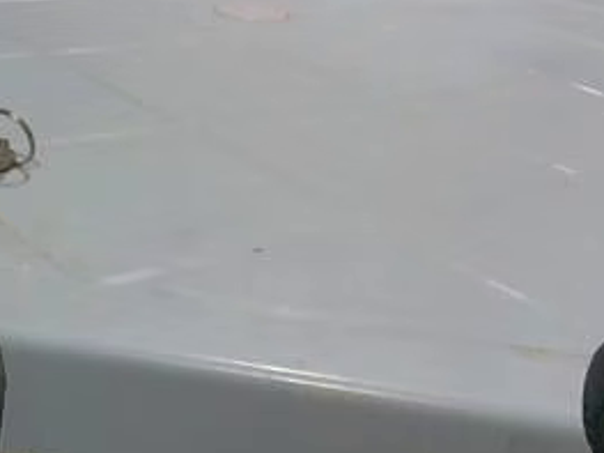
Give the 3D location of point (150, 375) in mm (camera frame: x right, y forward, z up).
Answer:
(-42, 248, -40)

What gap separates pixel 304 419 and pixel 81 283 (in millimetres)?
81

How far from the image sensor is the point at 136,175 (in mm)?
353

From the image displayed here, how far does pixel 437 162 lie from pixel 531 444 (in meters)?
0.181

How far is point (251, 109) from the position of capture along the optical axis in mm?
439

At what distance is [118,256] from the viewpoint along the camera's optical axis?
0.296 m

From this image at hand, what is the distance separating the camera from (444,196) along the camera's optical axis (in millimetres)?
374

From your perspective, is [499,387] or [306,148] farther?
[306,148]

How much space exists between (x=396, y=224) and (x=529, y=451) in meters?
0.117

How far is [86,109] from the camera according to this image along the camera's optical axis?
1.346ft

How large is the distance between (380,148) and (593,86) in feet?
0.635

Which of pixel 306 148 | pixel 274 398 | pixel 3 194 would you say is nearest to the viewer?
pixel 274 398

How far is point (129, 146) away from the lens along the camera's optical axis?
378 millimetres

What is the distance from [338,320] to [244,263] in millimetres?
42

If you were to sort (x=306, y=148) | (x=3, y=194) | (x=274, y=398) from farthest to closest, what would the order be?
(x=306, y=148) > (x=3, y=194) > (x=274, y=398)

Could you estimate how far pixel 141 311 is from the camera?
268 millimetres

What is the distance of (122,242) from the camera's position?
305 millimetres

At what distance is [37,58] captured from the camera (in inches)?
18.51

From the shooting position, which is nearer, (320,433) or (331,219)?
(320,433)

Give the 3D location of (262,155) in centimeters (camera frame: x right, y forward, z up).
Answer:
(-1.7, 39.0, 2.9)

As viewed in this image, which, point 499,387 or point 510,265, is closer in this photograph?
point 499,387

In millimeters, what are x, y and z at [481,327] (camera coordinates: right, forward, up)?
(53, 284, -30)

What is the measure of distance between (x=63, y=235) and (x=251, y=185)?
8.4 centimetres
